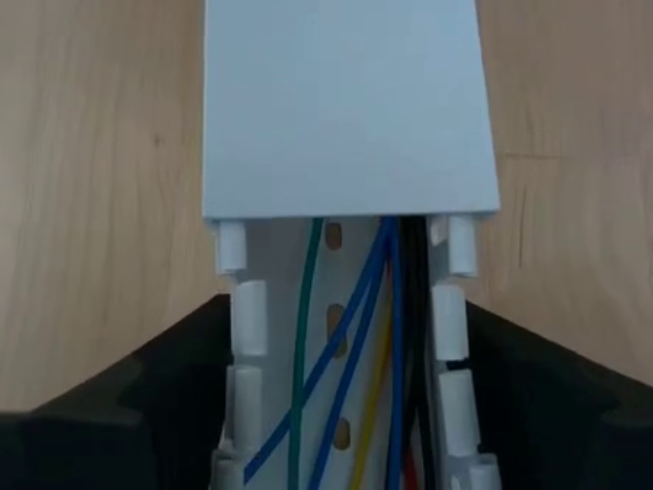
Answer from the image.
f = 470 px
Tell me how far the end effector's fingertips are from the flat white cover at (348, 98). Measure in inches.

2.0

